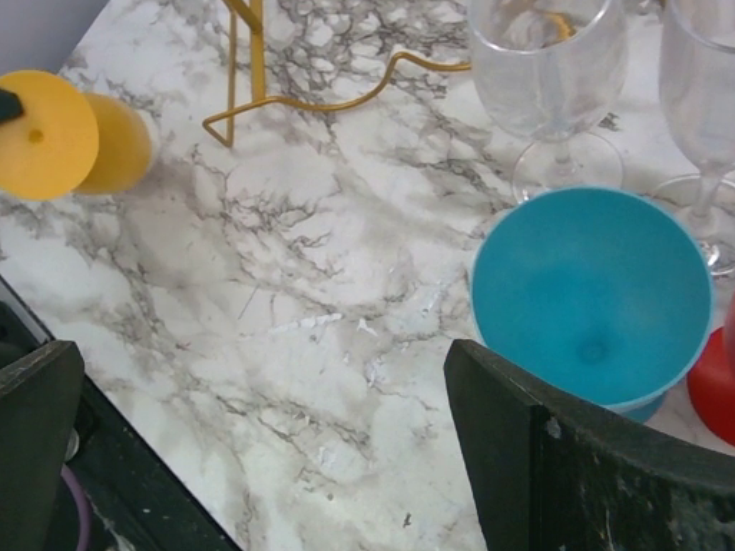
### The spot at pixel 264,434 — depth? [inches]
17.4 in

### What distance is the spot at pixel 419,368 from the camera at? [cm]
42.1 cm

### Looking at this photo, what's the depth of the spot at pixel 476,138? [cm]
45.8 cm

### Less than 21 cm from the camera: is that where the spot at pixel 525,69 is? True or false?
false

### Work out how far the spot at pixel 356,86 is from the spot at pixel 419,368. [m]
0.237 m

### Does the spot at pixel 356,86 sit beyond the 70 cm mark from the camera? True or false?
false

